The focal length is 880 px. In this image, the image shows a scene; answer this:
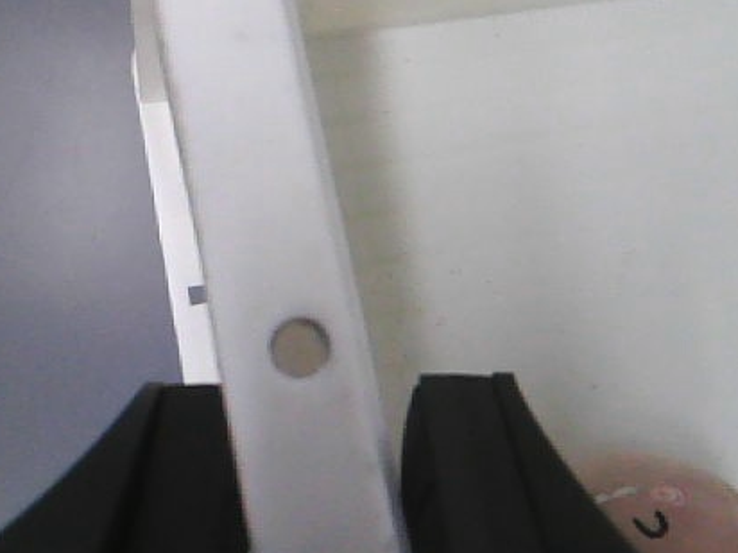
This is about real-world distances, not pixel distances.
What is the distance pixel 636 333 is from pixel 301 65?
26.7 cm

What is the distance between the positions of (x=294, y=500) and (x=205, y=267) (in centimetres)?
2.6

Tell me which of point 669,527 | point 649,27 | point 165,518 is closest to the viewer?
point 165,518

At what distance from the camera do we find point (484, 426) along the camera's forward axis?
0.324ft

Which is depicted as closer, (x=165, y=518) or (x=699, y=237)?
(x=165, y=518)

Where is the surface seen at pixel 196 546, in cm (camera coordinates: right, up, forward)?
(-1.6, -2.5, 8.4)

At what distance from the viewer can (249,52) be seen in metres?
0.10

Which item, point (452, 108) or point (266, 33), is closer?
point (266, 33)

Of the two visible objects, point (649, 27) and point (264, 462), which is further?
point (649, 27)

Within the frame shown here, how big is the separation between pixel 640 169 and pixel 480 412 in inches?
10.63

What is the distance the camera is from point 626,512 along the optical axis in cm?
26.4

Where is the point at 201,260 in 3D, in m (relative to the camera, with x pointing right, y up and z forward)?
(-0.018, 0.002, 0.097)

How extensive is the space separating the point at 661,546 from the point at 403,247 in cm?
13.2

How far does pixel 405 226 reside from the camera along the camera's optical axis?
330mm

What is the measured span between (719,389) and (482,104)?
0.14 m

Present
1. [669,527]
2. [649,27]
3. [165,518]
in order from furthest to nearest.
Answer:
[649,27]
[669,527]
[165,518]

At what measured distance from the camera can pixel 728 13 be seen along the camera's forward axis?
0.36m

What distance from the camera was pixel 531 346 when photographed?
0.33 metres

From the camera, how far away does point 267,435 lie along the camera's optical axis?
93mm

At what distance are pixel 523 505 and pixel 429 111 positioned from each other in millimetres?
262

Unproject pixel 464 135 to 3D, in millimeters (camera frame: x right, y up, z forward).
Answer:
(37, 54, 336)

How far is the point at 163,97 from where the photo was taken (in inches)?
17.03

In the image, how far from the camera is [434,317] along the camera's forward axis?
0.33 metres
